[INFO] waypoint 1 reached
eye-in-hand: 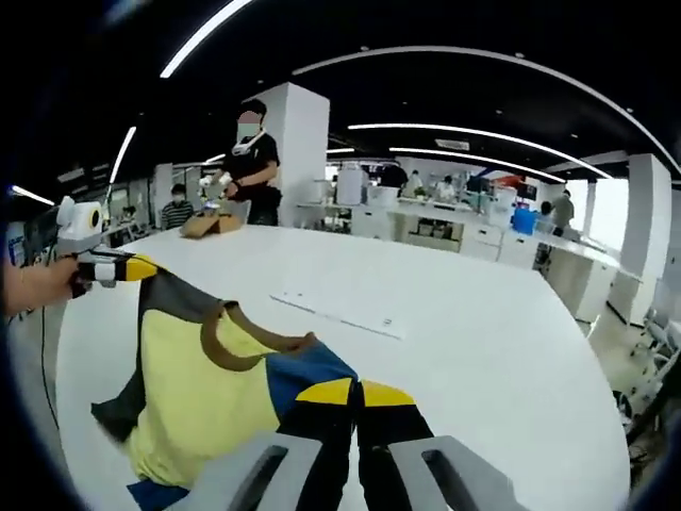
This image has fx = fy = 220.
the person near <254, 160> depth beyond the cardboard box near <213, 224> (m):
0.221
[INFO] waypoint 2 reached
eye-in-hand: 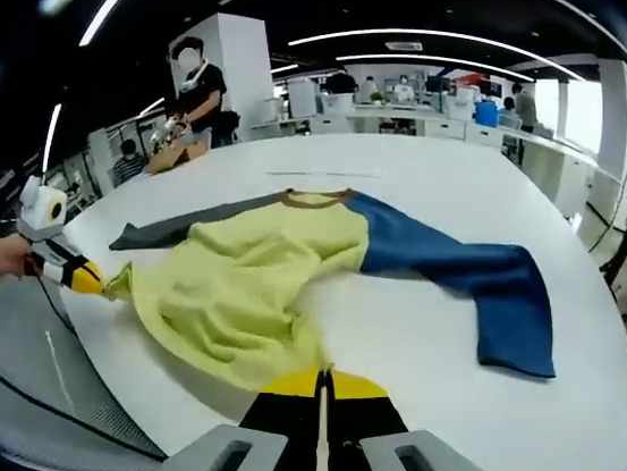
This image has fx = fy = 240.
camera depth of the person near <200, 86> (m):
1.261
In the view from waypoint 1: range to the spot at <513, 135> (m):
3.155
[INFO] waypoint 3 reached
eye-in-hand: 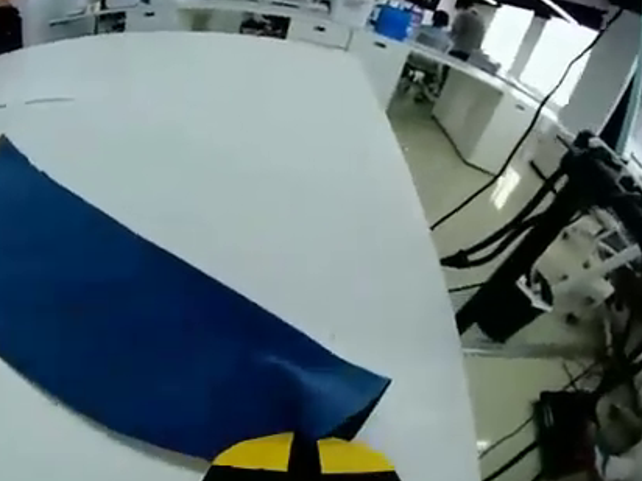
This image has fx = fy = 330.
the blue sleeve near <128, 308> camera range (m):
0.156
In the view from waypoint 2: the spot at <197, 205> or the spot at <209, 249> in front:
spot at <209, 249>
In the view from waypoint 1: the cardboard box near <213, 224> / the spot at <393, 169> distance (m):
3.612
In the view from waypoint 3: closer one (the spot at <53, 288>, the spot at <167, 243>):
spot at <53, 288>
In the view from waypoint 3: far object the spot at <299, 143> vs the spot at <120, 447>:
spot at <299, 143>
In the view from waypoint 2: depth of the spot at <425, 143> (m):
0.818
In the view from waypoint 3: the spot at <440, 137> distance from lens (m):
2.753
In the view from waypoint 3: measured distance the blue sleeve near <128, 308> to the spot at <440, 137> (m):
3.016
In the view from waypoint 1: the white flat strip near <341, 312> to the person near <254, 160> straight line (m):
1.335
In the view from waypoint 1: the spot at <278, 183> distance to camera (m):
2.501
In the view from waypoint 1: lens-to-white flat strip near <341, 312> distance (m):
0.431
